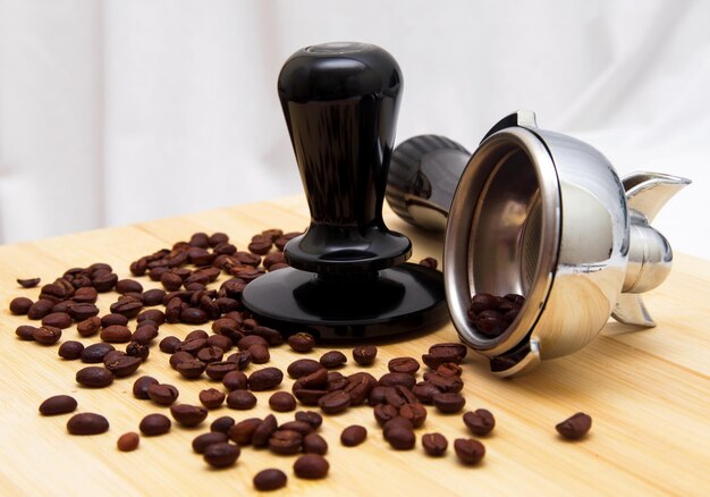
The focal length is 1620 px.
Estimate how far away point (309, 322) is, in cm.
48.2
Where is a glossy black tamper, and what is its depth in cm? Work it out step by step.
Position in the image: (346, 204)
Opposite edges: (337, 43), (351, 336)
Size in the image = √((351 - 337)² + (336 - 43)²) = 293 px
Physical size ≈ 8.8 cm
Distance = focal length × physical size / size in the image = 1620 × 8.8 / 293 = 48.7 cm
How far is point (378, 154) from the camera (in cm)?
48.9
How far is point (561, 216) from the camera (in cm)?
42.6
